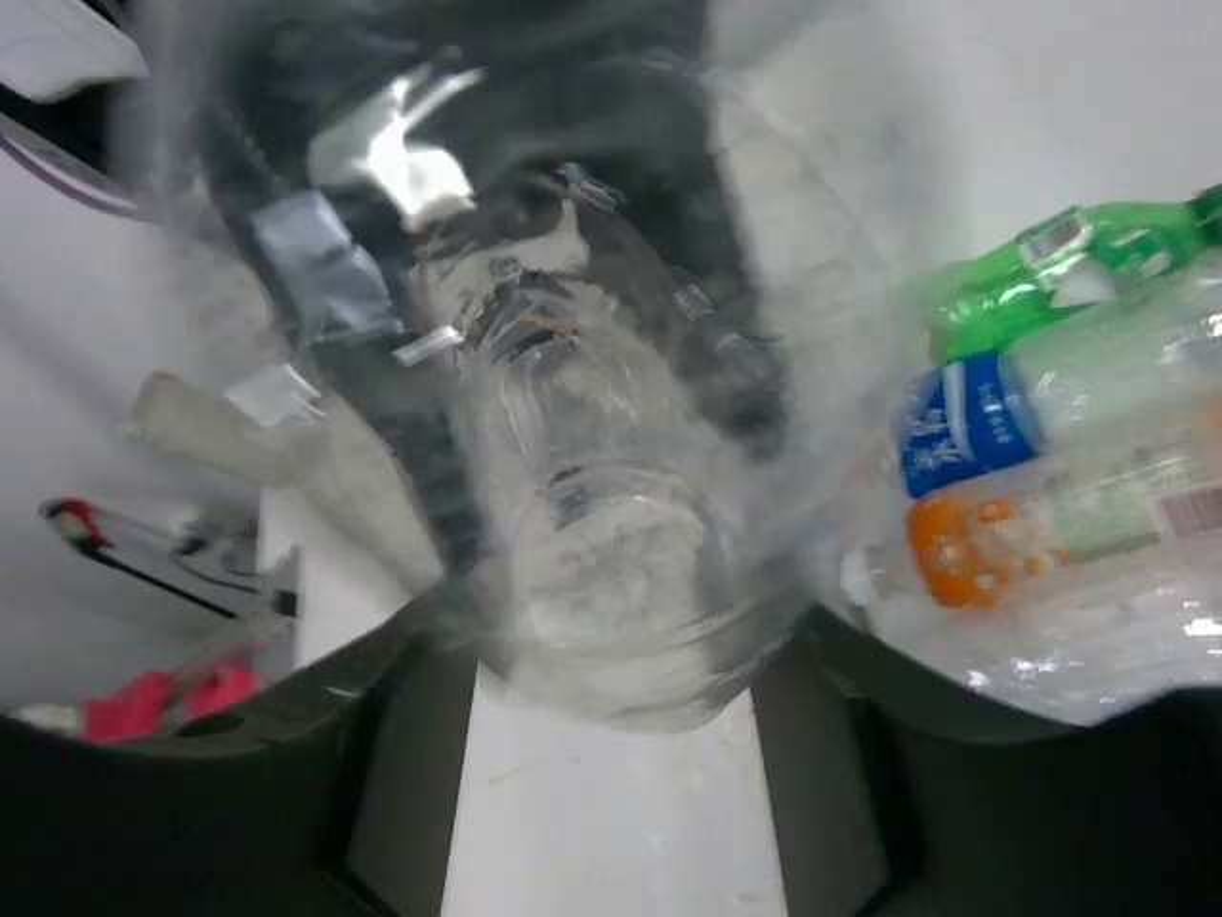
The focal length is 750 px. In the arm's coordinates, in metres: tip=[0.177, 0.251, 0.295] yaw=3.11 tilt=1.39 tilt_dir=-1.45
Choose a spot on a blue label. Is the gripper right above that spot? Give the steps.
Blue label: at (974, 425)
Going straight down, the gripper lands at: (1013, 742)
Error right in the image ≈ 0.029 m (as if seen from straight overhead; perspective puts the point's pixel left of the landing spot)
Error up in the image ≈ 0.142 m
Image right, in the arm's axes = (cos(yaw), sin(yaw)) = (cos(3.11), sin(3.11)) = (-1.000, 0.032)
Image up, in the arm's axes = (-sin(yaw), cos(yaw)) = (-0.032, -1.000)
Move = error right × image right + error up × image up = 0.029 × (-1.000, 0.032) + 0.142 × (-0.032, -1.000) = (-0.034, -0.141) m
Target = tip + move = (0.177, 0.251) + (-0.034, -0.141) = (0.143, 0.110) m
Distance to move = √((-0.034)² + (-0.141)²) = 0.145 m
Lined up (within 0.02 m)? 0.145 ≥ 0.02, so no
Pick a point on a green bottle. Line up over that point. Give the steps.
Green bottle: at (990, 300)
Going straight down, the gripper lands at: (1013, 742)
Error right in the image ≈ 0.050 m (as if seen from straight overhead; perspective puts the point's pixel left of the landing spot)
Error up in the image ≈ 0.215 m
Image right, in the arm's axes = (cos(yaw), sin(yaw)) = (cos(3.11), sin(3.11)) = (-1.000, 0.032)
Image up, in the arm's axes = (-sin(yaw), cos(yaw)) = (-0.032, -1.000)
Move = error right × image right + error up × image up = 0.050 × (-1.000, 0.032) + 0.215 × (-0.032, -1.000) = (-0.057, -0.213) m
Target = tip + move = (0.177, 0.251) + (-0.057, -0.213) = (0.120, 0.038) m
Distance to move = √((-0.057)² + (-0.213)²) = 0.220 m
Lined up before the move (within 0.02 m)? 0.220 ≥ 0.02, so no
